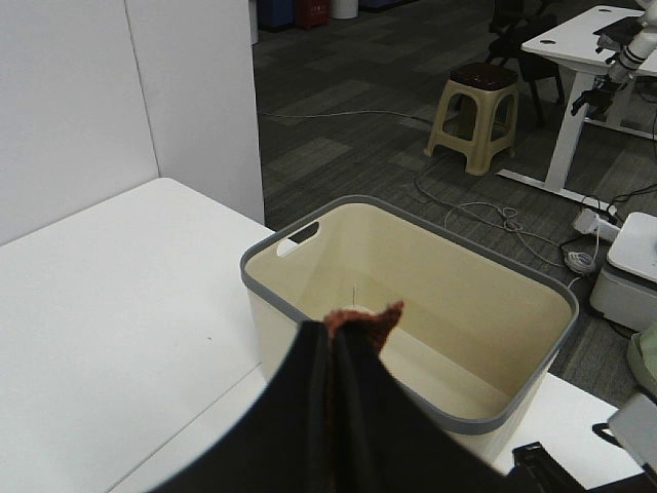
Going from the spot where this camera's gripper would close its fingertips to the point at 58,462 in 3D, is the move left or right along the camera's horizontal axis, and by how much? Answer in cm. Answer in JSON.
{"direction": "left", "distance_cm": 33.5}

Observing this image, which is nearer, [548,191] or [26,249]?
[26,249]

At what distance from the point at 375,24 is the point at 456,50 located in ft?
4.021

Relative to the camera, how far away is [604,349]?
1837mm

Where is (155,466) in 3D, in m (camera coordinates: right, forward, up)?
(-0.212, 0.633, -0.300)

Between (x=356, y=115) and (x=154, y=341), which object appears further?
(x=356, y=115)

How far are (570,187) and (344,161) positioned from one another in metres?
1.233

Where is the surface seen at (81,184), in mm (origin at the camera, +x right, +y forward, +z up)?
(-530, 1106, 86)

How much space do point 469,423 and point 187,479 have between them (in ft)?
1.417

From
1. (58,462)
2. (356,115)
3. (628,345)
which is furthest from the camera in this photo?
(356,115)

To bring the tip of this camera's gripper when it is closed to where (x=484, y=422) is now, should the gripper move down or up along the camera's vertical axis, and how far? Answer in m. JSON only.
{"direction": "down", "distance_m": 0.140}

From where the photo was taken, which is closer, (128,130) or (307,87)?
(128,130)

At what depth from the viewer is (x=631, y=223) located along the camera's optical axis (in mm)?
2060

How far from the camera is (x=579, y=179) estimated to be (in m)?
2.815

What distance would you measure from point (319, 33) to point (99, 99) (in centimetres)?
453.7

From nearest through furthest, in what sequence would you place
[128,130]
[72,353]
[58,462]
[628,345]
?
[58,462] < [72,353] < [128,130] < [628,345]

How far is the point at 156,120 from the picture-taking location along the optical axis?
1223 mm

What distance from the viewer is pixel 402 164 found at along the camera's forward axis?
2.905m

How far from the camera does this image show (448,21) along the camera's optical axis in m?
5.601

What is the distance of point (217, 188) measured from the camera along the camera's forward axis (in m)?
1.500

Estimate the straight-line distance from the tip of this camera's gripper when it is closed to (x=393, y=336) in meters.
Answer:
0.712

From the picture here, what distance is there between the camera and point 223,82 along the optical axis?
137.9 cm

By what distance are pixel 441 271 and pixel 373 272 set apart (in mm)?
138

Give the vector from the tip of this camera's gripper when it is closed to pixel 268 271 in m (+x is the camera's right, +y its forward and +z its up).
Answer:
(-0.080, 0.574, -0.034)

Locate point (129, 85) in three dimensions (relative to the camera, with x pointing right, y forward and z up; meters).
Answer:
(-0.435, 1.128, 0.305)

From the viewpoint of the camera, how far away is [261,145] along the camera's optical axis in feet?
10.293

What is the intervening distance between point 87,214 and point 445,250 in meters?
0.795
